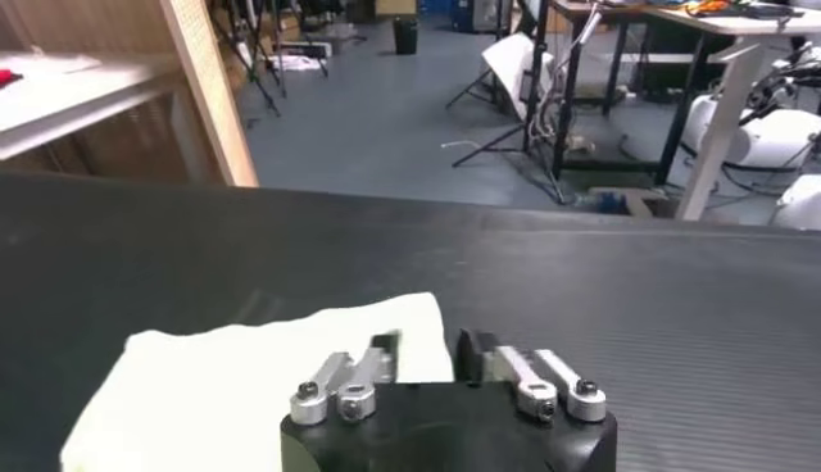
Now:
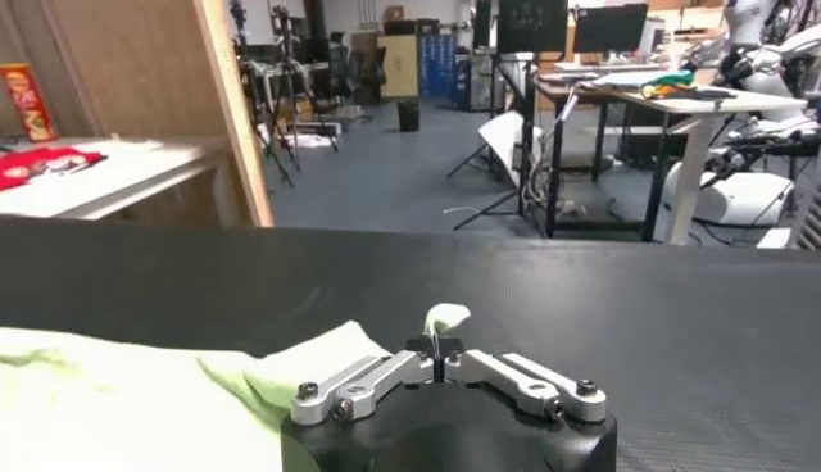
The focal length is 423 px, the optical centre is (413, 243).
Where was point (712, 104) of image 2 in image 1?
[774, 23]
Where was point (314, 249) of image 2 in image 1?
[261, 224]
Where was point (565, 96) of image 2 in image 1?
[585, 14]
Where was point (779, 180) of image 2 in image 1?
[811, 117]
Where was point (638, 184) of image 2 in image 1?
[653, 119]
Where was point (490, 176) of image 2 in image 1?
[493, 107]
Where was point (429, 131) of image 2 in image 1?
[427, 54]
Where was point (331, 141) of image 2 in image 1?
[320, 64]
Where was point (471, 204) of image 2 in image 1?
[471, 138]
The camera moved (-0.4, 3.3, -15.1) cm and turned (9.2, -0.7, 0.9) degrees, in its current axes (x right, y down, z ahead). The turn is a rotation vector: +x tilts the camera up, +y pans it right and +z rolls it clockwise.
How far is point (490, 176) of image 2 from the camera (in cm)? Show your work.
Same point in image 1: (493, 107)
Lens distortion: small
Without the rotation = (493, 107) rotated by (-9.2, 0.7, -0.9) degrees = (494, 177)
Shift in x = 494 − 490 = 4 px, too small to triangulate
Depth by eye ≈ 334.6 cm
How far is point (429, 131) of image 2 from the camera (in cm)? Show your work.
Same point in image 1: (427, 54)
Lens distortion: small
Without the rotation = (427, 54) rotated by (-9.2, 0.7, -0.9) degrees = (429, 130)
Shift in y = 130 − 131 = -1 px, too small to triangulate
Depth by eye ≈ 503.5 cm
